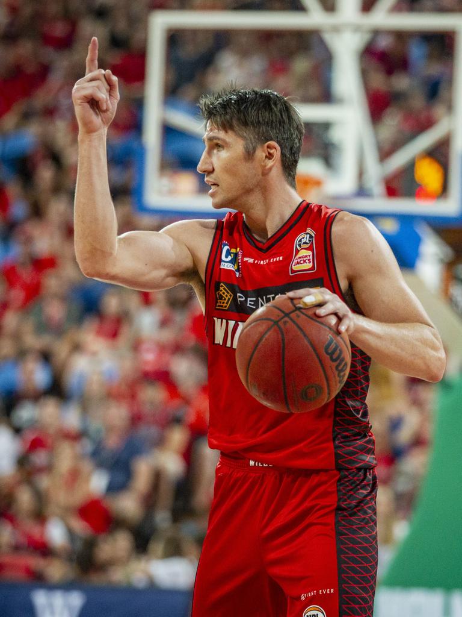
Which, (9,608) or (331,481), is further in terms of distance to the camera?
(9,608)

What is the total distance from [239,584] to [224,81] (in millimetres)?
9311

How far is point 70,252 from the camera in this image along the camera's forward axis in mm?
21656

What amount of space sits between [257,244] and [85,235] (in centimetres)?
85

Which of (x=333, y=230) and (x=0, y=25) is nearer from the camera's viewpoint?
(x=333, y=230)

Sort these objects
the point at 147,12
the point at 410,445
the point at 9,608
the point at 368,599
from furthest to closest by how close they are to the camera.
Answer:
the point at 147,12 > the point at 410,445 > the point at 9,608 > the point at 368,599

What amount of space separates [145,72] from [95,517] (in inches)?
370

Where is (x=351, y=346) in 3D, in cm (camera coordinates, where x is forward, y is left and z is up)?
(624, -42, -13)

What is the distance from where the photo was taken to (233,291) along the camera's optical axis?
21.5 feet

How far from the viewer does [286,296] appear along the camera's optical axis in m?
5.45

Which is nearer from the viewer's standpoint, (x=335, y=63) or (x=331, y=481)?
(x=331, y=481)

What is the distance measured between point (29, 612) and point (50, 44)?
14.6 m

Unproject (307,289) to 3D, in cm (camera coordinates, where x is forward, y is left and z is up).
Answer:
(534, -23, 6)

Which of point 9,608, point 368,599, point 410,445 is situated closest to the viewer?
point 368,599

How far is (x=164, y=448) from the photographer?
1625 cm

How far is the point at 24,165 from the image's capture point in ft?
80.0

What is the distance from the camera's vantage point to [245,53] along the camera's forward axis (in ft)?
48.8

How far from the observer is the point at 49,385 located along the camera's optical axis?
18.9m

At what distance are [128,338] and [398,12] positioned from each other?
5.67m

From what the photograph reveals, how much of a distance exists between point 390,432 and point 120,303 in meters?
4.85

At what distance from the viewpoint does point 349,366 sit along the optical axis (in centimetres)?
555

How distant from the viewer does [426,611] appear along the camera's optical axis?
12.1 m

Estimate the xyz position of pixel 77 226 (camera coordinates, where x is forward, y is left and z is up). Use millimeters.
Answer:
(6047, 523, 279)
